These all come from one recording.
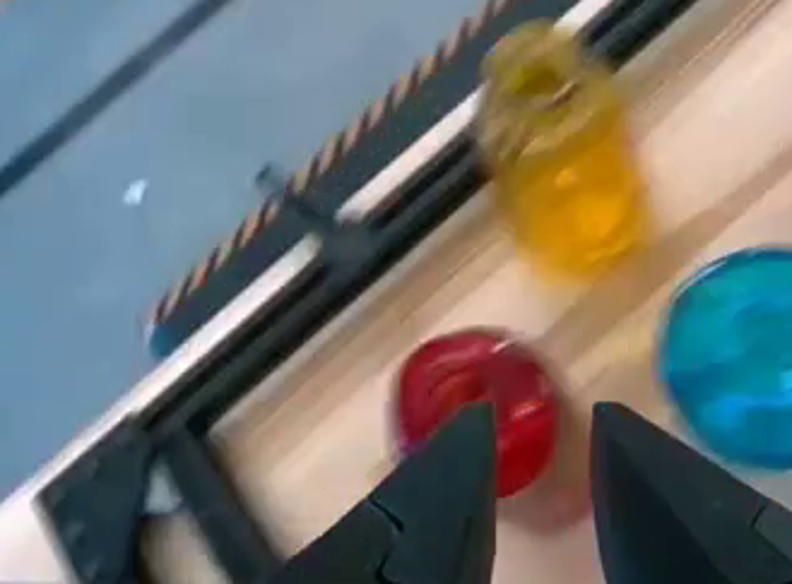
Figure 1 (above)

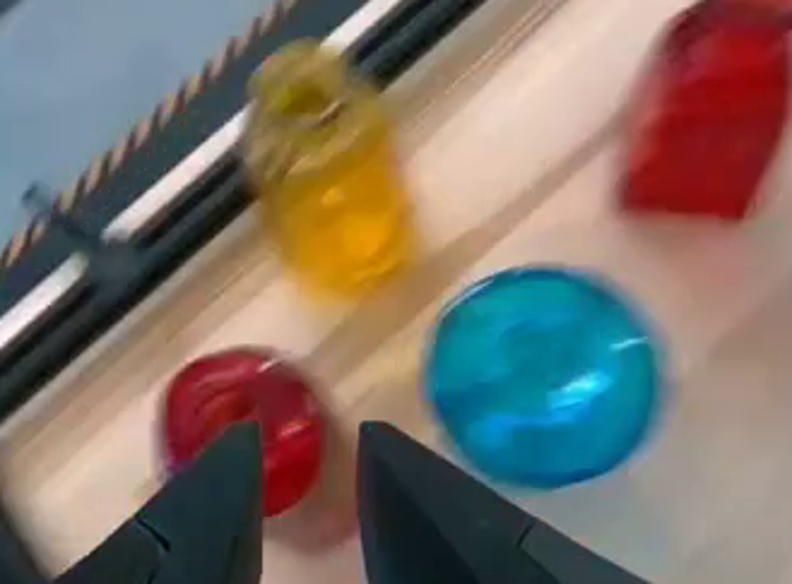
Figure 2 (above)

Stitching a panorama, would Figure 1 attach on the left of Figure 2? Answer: yes
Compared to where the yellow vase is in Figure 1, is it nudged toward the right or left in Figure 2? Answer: left
